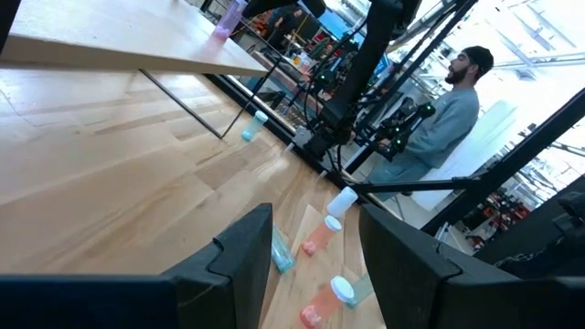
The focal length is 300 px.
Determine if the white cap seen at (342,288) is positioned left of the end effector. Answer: No.
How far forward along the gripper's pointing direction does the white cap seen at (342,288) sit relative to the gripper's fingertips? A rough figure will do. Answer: 15 centimetres forward.
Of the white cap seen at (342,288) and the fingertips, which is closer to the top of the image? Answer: The fingertips.
